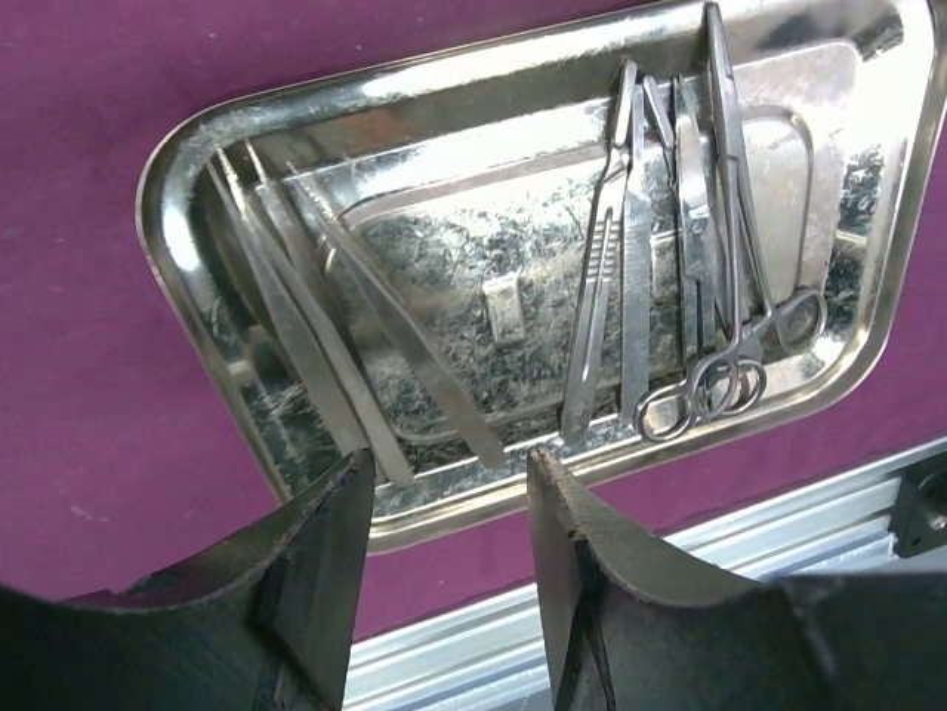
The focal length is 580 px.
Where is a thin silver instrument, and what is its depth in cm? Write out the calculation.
Location: (602, 243)
Edge pixels: (571, 444), (632, 62)
Apparent size = √((632 - 571)² + (444 - 62)²) = 387 px
Real size ≈ 13.8 cm
Depth = focal length × real size / apparent size = 580 × 13.8 / 387 = 20.7 cm
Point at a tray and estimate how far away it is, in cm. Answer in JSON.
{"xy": [459, 159], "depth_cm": 16.9}
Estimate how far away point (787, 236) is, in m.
0.210
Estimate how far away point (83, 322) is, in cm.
16.7
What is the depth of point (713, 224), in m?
0.201
